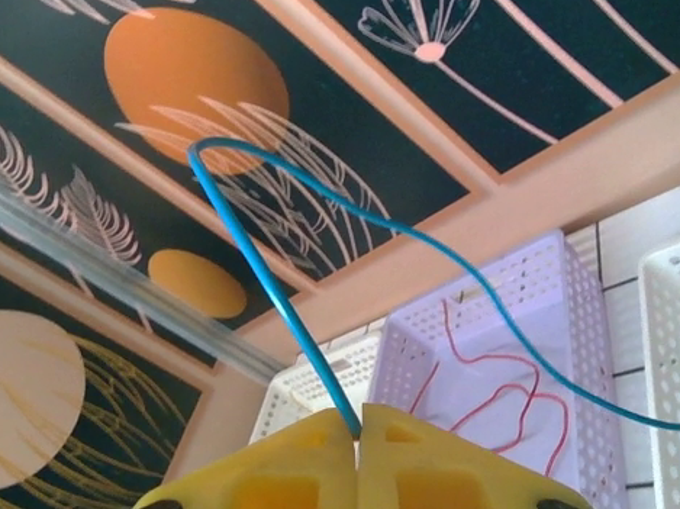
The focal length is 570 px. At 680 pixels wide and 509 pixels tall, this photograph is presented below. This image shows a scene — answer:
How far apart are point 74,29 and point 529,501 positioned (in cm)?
71.3

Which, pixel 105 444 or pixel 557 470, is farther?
pixel 105 444

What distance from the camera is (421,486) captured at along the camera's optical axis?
0.237 feet

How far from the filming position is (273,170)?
0.726 metres

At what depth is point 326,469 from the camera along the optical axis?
7.2 cm

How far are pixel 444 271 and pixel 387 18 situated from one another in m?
0.369

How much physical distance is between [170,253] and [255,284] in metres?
0.146

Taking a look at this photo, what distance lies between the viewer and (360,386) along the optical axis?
0.808 meters

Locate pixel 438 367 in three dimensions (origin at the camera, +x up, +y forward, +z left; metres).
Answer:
(-0.139, 0.711, -0.121)

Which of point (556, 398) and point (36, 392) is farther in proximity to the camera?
point (36, 392)

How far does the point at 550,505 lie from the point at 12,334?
95.6 cm

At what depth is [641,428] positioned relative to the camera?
0.469 m

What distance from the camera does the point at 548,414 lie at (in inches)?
21.47

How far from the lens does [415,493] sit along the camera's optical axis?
0.237 feet

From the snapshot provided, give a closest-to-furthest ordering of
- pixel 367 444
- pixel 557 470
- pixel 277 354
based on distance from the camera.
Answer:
pixel 367 444
pixel 557 470
pixel 277 354

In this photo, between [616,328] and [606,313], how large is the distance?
0.86 inches

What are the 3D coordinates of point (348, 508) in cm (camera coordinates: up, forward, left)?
(-2.8, 6.4, -0.1)

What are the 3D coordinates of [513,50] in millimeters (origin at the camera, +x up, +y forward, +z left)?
(193, 530, -165)

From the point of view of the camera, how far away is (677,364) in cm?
42.0

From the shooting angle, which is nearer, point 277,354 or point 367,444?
point 367,444

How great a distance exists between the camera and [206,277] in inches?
37.29

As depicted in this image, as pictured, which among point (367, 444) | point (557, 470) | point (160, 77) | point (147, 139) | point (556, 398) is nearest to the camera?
point (367, 444)

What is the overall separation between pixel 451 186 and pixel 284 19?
0.877 ft
